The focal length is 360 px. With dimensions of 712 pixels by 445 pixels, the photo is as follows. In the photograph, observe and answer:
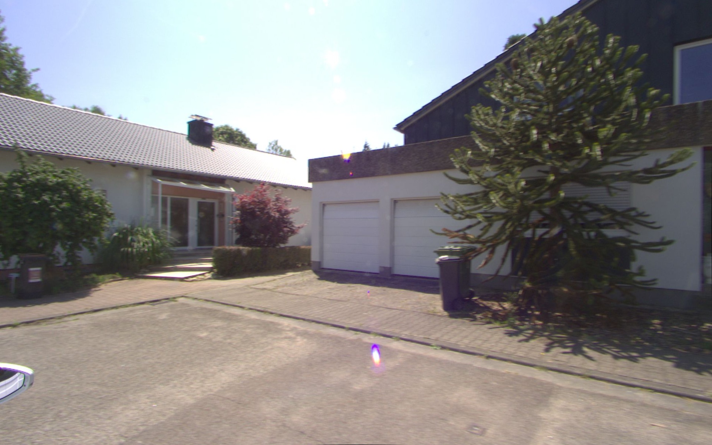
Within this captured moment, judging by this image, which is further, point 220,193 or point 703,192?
point 220,193

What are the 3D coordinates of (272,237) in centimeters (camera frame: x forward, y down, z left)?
(1456, 31, 335)

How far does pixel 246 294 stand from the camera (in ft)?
28.2

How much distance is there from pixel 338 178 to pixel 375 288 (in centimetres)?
401

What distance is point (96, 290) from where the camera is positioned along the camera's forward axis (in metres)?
8.80

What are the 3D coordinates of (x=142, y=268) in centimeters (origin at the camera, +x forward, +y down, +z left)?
(1165, 120, 684)

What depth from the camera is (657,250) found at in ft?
19.8

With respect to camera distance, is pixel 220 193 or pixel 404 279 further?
pixel 220 193

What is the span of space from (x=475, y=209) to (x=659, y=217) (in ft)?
11.0

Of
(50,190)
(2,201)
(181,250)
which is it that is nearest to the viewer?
(2,201)

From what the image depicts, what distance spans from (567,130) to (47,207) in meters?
10.8

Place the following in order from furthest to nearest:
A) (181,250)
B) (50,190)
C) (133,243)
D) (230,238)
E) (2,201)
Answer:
1. (230,238)
2. (181,250)
3. (133,243)
4. (50,190)
5. (2,201)

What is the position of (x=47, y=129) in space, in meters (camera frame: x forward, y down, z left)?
(12.41, -3.27, 10.52)

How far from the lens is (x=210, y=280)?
36.0 ft

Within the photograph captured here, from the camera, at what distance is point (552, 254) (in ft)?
21.0

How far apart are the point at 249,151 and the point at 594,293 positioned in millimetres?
20860

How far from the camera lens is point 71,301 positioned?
7583mm

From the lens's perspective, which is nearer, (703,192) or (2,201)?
(703,192)

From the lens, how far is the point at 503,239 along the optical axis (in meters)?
6.91

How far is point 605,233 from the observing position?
7.36 meters

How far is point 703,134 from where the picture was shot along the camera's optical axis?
21.0 ft

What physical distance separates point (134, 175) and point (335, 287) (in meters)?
9.21

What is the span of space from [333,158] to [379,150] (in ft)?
5.79
